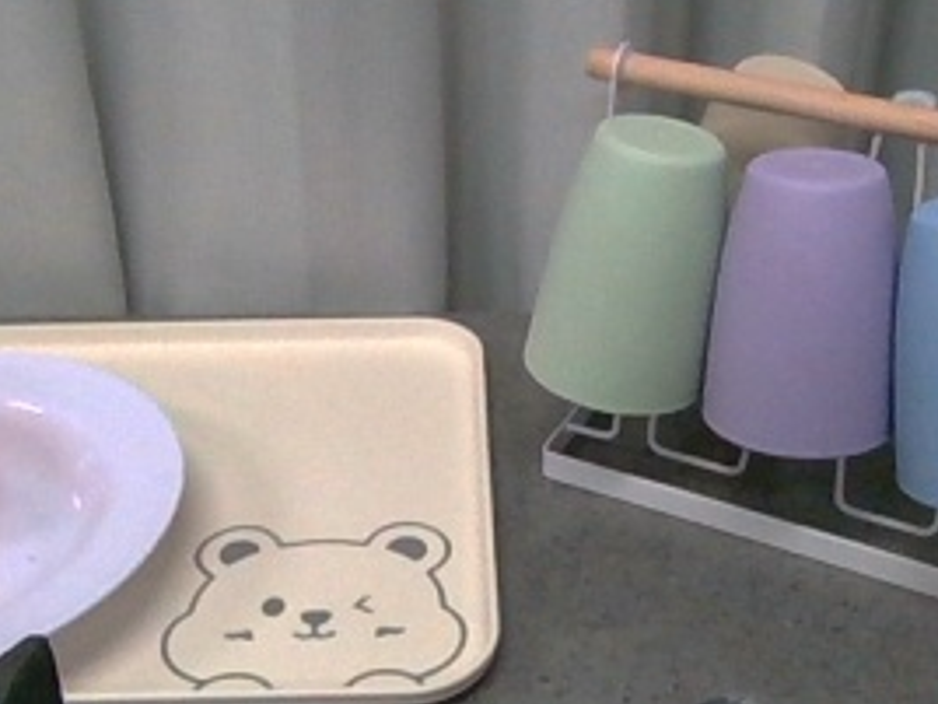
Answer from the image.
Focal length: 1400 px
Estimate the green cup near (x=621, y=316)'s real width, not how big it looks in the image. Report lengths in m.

0.071 m

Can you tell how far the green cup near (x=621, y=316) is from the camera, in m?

0.569 m

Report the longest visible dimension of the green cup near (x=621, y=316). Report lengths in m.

0.122 m

